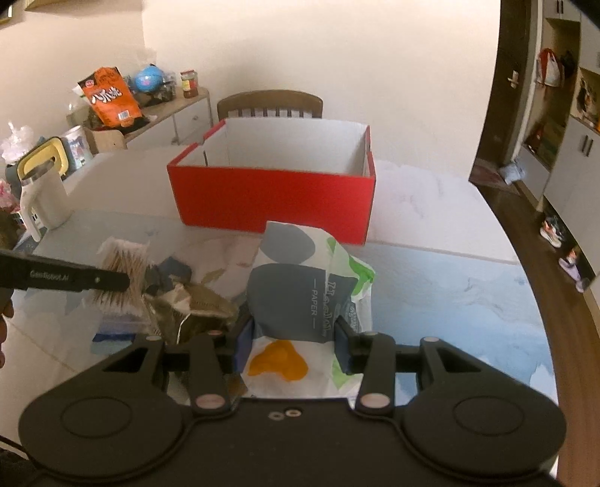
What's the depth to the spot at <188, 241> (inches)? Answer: I'd say 15.8 inches.
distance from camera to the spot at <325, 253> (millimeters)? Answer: Somewhere near 153 millimeters.
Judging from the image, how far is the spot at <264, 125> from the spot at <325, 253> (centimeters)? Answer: They're about 42.6 centimeters apart.
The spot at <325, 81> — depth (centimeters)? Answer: Roughly 101.9 centimeters from the viewpoint.
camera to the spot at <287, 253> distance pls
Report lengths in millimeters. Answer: Roughly 155 millimeters from the viewpoint.
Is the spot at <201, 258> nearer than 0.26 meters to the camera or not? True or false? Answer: False.
